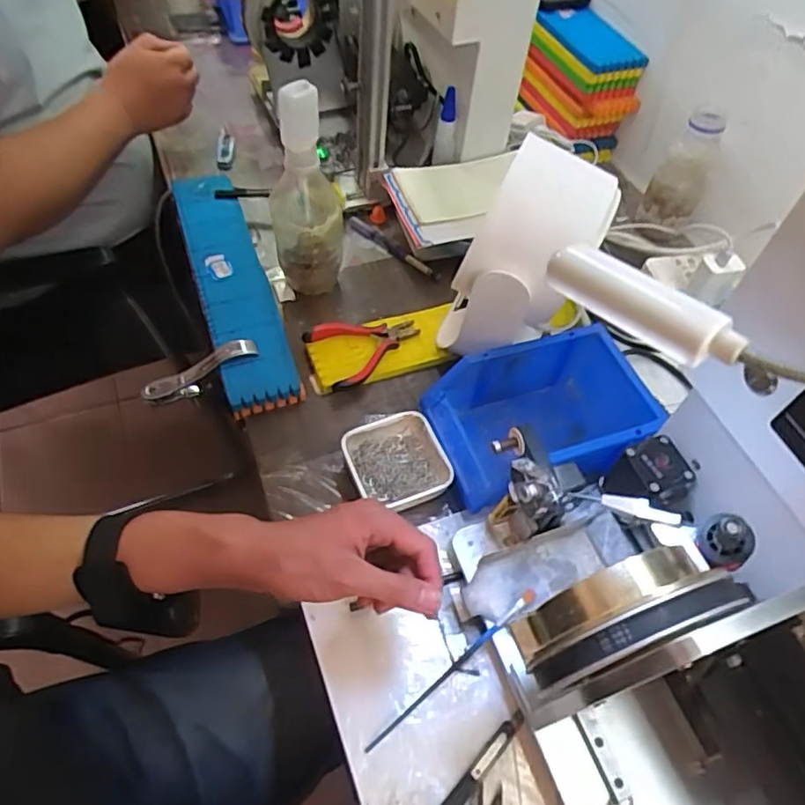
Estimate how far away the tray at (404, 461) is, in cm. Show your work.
Opposite edges: (352, 481), (440, 444)
True span ≈ 8.6 cm
Span in pixels = √((440 - 352)² + (481 - 444)²) = 95 px
Focal length ≈ 600 px
Depth = focal length × true span / span in pixels = 600 × 8.6 / 95 = 54.3 cm
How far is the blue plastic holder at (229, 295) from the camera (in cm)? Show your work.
Opposite edges: (200, 176), (267, 408)
True span ≈ 27.4 cm
Span in pixels = √((267 - 200)² + (408 - 176)²) = 241 px
Depth = focal length × true span / span in pixels = 600 × 27.4 / 241 = 68.2 cm
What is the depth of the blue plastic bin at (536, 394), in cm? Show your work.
Opposite edges: (440, 443), (648, 387)
True span ≈ 20.2 cm
Span in pixels = √((648 - 440)² + (443 - 387)²) = 215 px
Depth = focal length × true span / span in pixels = 600 × 20.2 / 215 = 56.4 cm
